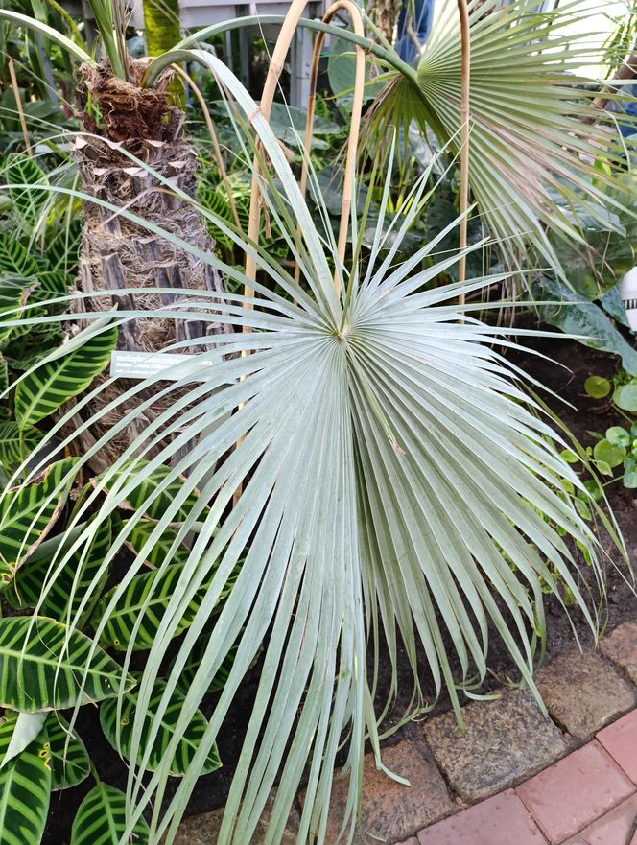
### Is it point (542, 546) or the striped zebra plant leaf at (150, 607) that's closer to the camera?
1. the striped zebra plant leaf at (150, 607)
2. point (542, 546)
2

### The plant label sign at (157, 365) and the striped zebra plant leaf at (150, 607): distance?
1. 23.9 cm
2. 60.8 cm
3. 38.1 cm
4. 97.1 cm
3

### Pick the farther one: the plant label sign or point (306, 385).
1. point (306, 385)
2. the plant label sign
2

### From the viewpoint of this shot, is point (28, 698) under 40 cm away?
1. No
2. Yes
1

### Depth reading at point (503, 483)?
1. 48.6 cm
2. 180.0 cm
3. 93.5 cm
3

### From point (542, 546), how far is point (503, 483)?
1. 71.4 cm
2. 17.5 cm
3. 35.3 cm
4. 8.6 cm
4

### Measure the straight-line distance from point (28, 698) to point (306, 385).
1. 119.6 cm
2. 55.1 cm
2

